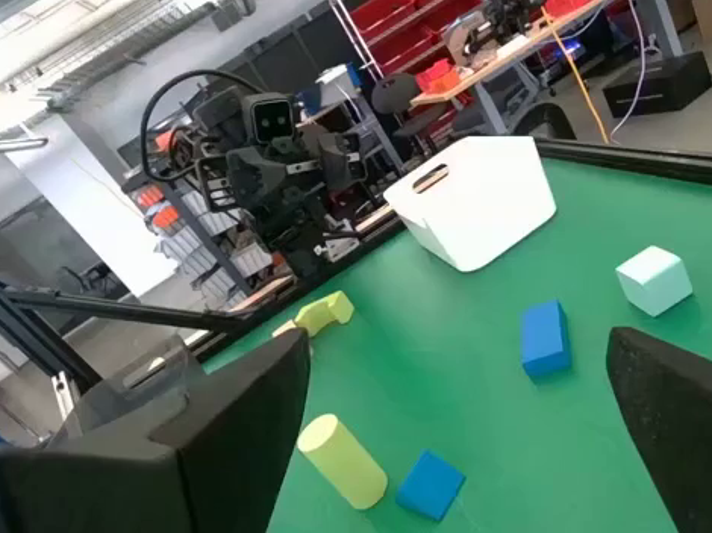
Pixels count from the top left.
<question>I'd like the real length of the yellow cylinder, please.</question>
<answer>6.4 cm</answer>
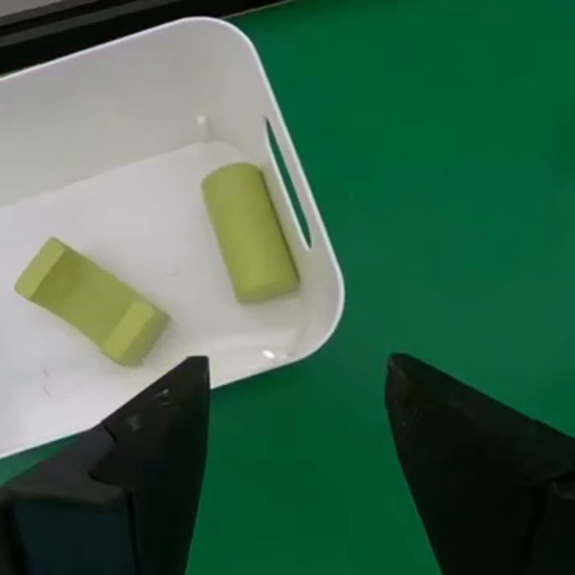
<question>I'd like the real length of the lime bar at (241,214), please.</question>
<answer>6.5 cm</answer>
